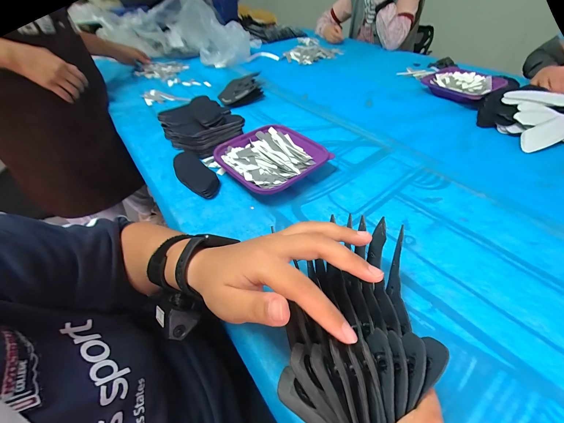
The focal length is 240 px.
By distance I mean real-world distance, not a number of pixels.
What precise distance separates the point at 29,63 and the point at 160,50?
2.128 ft

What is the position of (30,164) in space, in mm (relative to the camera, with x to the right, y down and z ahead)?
(-749, -140, 714)

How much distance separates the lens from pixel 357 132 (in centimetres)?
61.5

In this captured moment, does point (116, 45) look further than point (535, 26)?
No

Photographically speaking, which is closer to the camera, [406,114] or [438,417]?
[438,417]

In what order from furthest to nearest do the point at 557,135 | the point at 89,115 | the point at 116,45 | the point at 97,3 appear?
the point at 97,3 > the point at 116,45 > the point at 89,115 > the point at 557,135

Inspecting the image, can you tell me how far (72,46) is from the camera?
0.61 meters

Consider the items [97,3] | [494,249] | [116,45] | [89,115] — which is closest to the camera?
[494,249]

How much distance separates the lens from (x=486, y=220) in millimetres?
401

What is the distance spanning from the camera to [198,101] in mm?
583

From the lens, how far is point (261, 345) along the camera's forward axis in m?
0.27

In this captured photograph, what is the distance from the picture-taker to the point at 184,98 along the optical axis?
0.80 metres

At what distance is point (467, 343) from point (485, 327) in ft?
0.11

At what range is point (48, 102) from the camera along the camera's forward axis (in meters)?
0.62

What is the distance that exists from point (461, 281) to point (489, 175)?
0.29 m

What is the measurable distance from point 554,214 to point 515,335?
275mm

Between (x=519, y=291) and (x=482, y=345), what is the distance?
107mm

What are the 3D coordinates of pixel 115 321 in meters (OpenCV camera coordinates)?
(-0.189, 0.125, 0.272)

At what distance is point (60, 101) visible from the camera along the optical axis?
618mm

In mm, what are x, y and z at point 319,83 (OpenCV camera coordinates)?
(131, -444, 836)

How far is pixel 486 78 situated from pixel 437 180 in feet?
2.00

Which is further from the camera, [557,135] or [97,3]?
[97,3]

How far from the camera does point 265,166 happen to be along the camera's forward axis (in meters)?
0.47
